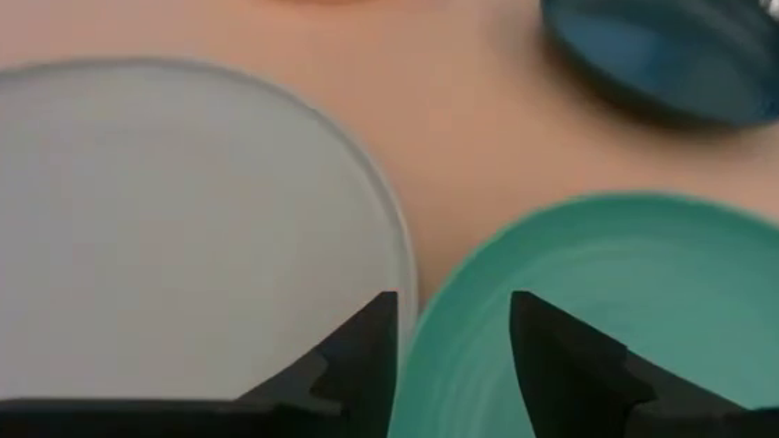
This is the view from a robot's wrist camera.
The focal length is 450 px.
Operator: Estimate the distance from the camera to the grey plate @ 186,232. Answer in mm. Tell me briefly.
Robot: 195 mm, roughly.
Operator: Estimate the distance from the camera to the translucent green plate @ 705,288. Answer in mm. Tell me briefly.
Robot: 215 mm, roughly.
Operator: does the gripper need to shift left to line up with the grey plate @ 186,232
Robot: Yes.
Operator: What lateral offset do the fingertips have to make up to be aligned with the translucent green plate @ 705,288? Answer in mm. Tell me briefly.
Robot: About 131 mm to the right.
